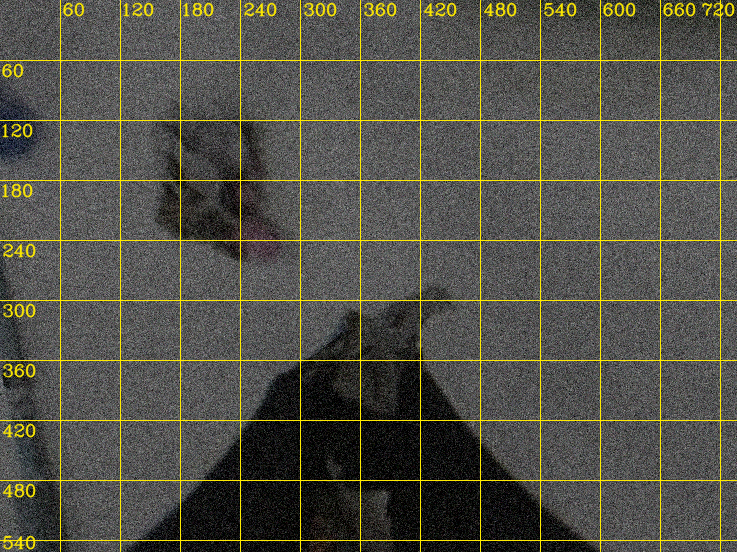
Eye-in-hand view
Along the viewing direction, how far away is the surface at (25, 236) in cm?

25.5

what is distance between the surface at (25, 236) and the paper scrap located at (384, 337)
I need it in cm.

18.8

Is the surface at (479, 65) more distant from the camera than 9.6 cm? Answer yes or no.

Yes.

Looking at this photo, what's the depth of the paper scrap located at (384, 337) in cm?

11.6

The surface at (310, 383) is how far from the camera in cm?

11.7

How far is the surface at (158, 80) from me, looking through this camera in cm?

24.4

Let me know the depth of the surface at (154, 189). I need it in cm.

24.8

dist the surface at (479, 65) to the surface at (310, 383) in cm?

14.8

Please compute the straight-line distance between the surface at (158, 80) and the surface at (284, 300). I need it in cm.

8.7

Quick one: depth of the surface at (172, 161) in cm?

22.1

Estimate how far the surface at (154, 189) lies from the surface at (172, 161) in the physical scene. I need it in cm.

3.0

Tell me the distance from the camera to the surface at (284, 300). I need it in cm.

24.5

